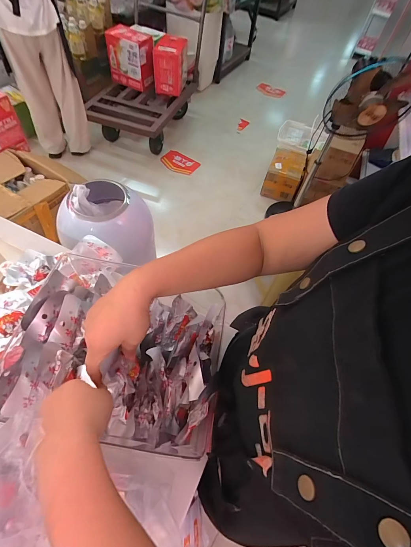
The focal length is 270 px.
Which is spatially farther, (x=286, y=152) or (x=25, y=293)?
(x=286, y=152)

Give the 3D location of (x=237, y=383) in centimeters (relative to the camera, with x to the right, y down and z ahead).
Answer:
(4.3, 14.6, 35.6)

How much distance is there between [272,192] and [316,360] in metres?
1.60

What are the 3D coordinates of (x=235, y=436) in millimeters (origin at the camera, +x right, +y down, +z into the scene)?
(40, 219, 360)

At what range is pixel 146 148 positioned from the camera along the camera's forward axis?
1.86 m

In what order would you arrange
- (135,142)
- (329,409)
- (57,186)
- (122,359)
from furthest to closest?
(135,142) → (57,186) → (122,359) → (329,409)

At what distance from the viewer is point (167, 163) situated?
182.4 cm

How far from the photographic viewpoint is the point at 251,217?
5.795 ft

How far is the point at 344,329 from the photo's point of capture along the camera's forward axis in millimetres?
222

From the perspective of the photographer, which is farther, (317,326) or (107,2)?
(107,2)

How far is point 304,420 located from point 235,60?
2.80 m

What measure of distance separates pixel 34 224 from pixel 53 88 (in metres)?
0.95

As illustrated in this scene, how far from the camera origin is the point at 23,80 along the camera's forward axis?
4.953ft

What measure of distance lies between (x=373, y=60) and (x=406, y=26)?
97.8 cm

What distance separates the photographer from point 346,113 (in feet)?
3.43

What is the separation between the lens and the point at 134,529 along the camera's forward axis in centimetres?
20.5

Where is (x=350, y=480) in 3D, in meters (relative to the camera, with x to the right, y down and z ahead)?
(0.094, 0.134, 0.174)

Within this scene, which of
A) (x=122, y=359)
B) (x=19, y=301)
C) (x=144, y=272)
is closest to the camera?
(x=144, y=272)

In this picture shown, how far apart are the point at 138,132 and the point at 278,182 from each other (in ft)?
3.04

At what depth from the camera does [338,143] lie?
1.32m

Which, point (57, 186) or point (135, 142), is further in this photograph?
point (135, 142)

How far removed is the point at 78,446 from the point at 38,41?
1.86 metres

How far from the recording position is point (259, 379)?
31.5 centimetres
